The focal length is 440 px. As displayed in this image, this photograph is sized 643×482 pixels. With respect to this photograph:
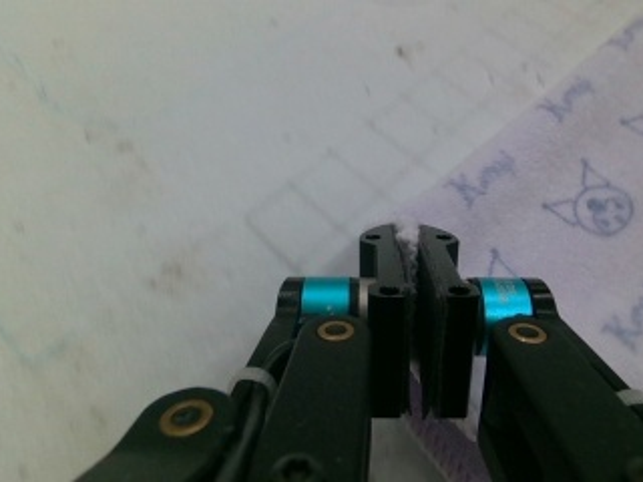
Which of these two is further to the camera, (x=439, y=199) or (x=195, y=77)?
(x=195, y=77)

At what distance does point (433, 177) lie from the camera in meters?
0.15

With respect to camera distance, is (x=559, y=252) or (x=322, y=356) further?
(x=559, y=252)

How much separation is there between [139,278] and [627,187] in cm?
16.6

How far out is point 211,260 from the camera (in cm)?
13.8

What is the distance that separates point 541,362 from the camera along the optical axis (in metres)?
0.06

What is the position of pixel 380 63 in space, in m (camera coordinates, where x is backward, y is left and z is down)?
(-0.177, -0.025, -0.073)

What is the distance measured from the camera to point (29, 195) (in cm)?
15.1

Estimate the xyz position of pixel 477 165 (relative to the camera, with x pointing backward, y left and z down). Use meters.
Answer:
(-0.150, -0.055, -0.027)

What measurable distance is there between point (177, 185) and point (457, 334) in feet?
0.36

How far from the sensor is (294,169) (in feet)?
0.50

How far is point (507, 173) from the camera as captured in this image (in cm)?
14.7

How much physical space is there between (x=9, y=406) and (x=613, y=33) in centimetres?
26.0

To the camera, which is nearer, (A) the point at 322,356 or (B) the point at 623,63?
(A) the point at 322,356

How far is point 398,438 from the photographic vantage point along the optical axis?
91 mm

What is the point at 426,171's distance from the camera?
5.95 inches

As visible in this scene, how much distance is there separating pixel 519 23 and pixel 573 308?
5.57 inches

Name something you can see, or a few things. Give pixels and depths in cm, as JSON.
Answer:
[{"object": "towel", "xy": [639, 201], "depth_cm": 14.0}]
